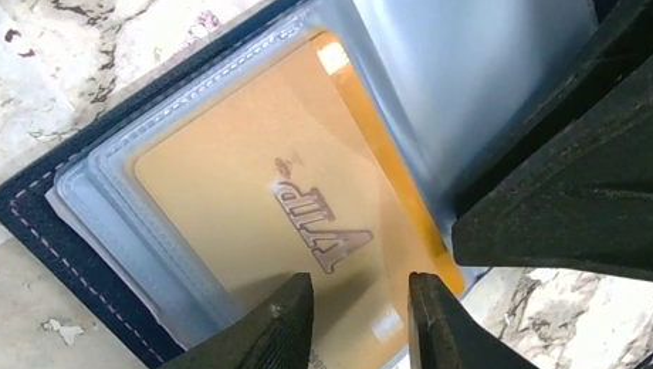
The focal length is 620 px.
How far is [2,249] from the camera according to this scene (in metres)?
0.136

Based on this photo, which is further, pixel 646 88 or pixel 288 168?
pixel 288 168

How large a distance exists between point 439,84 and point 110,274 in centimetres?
9.1

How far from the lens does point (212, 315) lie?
14.5 centimetres

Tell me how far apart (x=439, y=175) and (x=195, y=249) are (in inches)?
2.65

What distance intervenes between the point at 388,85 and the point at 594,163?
53 millimetres

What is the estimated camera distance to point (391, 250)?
0.528ft

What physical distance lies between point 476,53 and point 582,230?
5.4 cm

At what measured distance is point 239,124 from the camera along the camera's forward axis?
0.138 metres

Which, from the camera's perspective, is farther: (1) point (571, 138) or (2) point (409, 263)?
(2) point (409, 263)

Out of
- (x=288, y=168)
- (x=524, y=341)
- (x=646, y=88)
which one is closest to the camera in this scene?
(x=646, y=88)

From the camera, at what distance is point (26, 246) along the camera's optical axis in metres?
0.133

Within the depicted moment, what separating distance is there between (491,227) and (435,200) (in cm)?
2.1

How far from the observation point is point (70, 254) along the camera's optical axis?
13.5cm

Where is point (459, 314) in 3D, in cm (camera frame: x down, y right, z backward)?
(2.4, 2.4, -11.0)

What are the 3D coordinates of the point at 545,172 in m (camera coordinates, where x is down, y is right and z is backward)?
(-0.003, 0.051, -0.138)

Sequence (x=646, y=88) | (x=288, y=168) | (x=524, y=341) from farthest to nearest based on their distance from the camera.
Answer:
(x=524, y=341) → (x=288, y=168) → (x=646, y=88)

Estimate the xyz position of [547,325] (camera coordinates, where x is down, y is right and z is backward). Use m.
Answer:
(0.050, 0.079, -0.211)

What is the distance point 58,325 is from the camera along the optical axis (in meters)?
0.144

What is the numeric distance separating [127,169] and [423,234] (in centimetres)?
7.7

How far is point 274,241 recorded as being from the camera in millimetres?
147

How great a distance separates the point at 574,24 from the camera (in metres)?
0.170
